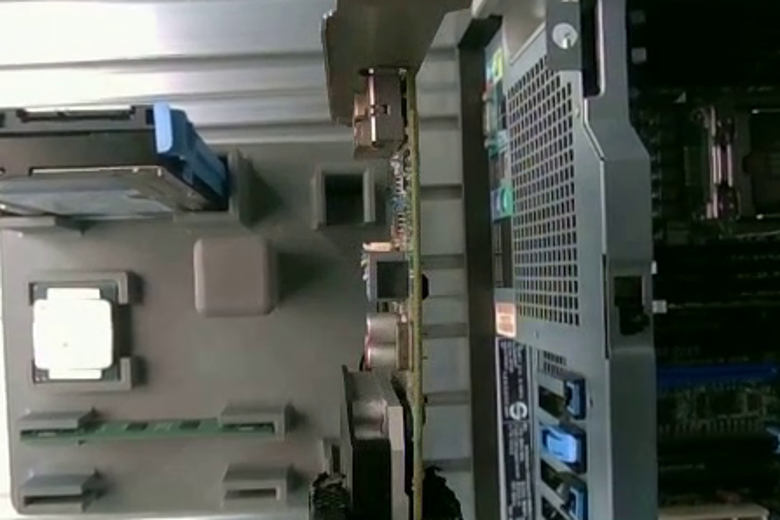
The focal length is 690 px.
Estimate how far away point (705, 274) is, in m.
0.382
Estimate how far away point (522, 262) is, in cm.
33.1
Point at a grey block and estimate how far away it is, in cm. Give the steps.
Pixel: (236, 267)
Edge pixels: (194, 275), (276, 275)
Apparent size = 276 − 194 = 82 px
Real size ≈ 3.0 cm
Depth = focal length × real size / apparent size = 690 × 3.0 / 82 = 25.2 cm
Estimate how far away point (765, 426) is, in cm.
38.9
